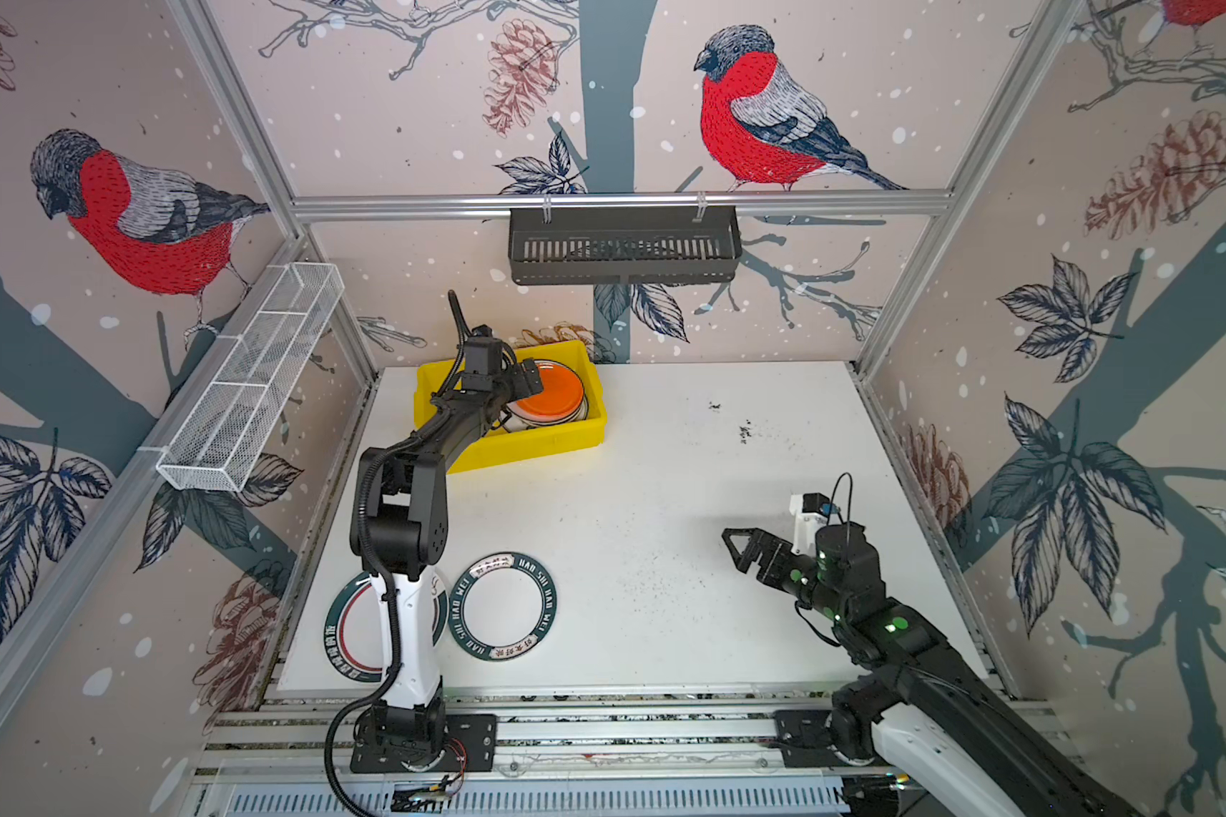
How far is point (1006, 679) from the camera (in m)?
0.845
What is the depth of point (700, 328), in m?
1.234
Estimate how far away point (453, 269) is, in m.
1.100
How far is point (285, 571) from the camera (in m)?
0.952
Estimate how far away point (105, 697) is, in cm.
60.2
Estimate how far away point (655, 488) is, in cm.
104.2
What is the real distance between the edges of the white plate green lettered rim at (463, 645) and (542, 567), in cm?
17.4
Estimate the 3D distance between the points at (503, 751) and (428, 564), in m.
0.360
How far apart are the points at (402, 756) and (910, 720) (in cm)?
63.4
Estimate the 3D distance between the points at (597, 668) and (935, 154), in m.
1.049
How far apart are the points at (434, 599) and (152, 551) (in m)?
0.389
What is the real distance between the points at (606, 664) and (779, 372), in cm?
79.0
